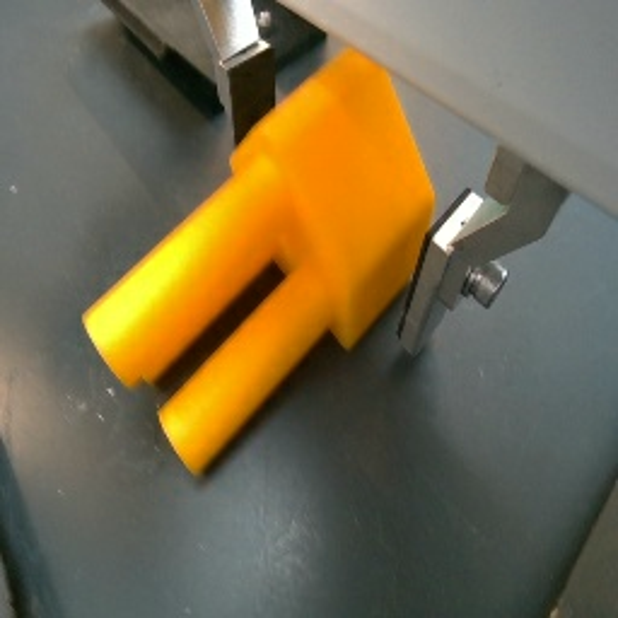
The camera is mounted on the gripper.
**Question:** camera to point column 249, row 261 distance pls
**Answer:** 4.3 inches.

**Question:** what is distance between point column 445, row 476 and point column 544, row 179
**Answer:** 2.9 inches.

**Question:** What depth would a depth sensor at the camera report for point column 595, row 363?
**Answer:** 5.3 inches.

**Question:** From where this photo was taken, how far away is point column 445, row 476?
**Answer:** 4.8 inches.

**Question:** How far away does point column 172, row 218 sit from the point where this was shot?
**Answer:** 6.8 inches.

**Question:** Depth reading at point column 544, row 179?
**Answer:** 4.1 inches.

